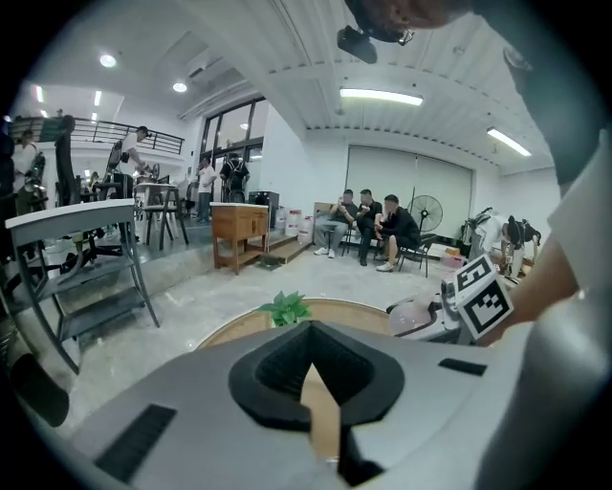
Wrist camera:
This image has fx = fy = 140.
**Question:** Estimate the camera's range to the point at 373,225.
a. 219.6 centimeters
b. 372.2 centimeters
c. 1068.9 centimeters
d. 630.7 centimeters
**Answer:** a. 219.6 centimeters

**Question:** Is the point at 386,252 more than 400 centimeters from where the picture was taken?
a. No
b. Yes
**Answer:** a. No

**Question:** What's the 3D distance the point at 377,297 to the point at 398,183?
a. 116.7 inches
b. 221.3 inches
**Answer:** a. 116.7 inches

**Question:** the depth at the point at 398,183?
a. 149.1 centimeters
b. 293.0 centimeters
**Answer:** b. 293.0 centimeters

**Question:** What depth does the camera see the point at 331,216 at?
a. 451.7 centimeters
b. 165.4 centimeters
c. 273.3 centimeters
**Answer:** c. 273.3 centimeters

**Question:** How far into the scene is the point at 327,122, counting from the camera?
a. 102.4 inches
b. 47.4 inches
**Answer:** a. 102.4 inches

